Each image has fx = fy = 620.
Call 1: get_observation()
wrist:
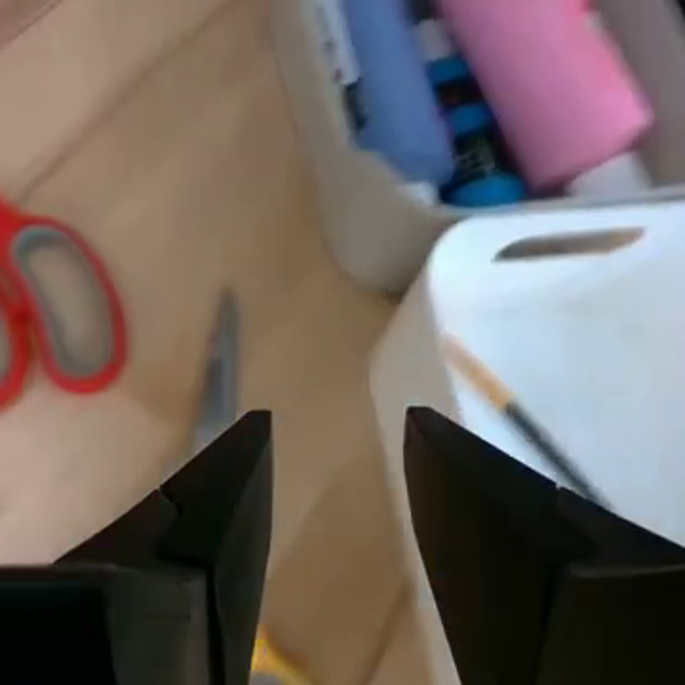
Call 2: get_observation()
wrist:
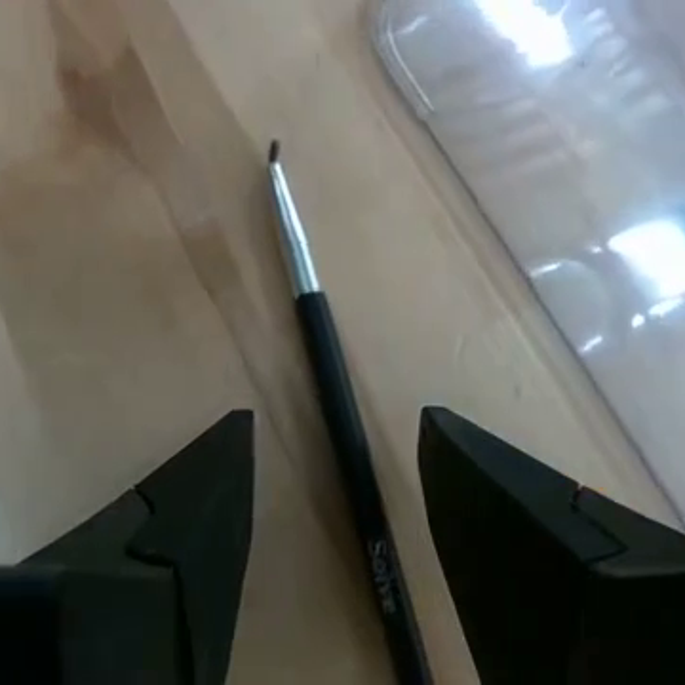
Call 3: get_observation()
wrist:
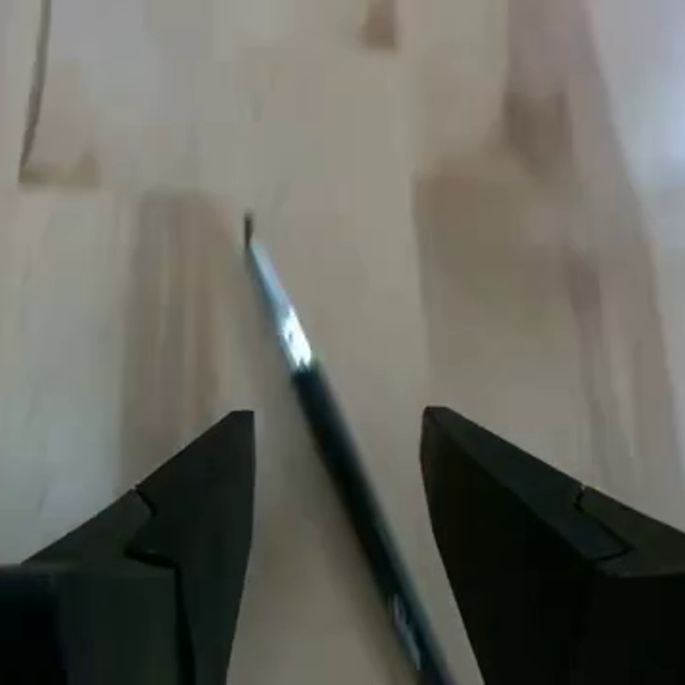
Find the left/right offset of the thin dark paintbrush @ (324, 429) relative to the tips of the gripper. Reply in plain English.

Measured sideways from the fingers, the position of the thin dark paintbrush @ (324, 429) is 0.4 cm left.

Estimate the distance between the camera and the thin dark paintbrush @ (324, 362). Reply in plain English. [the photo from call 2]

From the lens, the thin dark paintbrush @ (324, 362) is about 12.4 cm away.

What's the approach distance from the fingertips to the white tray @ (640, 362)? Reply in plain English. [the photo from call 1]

The approach-axis offset between the TCP and the white tray @ (640, 362) is 14.6 cm.

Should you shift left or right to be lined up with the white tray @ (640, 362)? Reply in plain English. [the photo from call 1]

The white tray @ (640, 362) is positioned to the gripper's right.

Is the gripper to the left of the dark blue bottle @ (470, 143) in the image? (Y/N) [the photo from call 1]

Y

